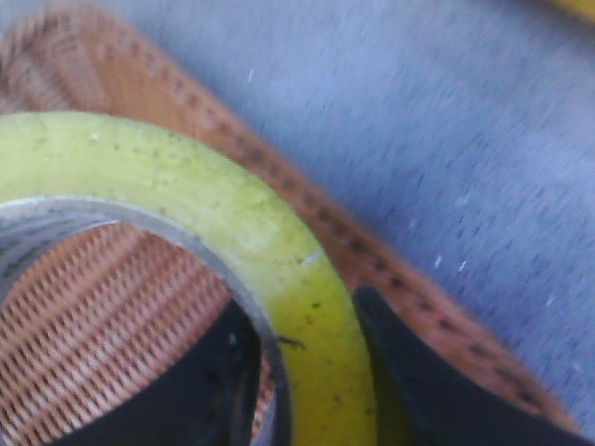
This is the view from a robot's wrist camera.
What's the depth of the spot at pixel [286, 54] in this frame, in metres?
0.304
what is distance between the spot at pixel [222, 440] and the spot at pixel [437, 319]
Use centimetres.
13.9
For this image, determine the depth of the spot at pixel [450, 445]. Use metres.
0.055
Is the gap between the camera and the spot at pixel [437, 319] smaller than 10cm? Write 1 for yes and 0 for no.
0
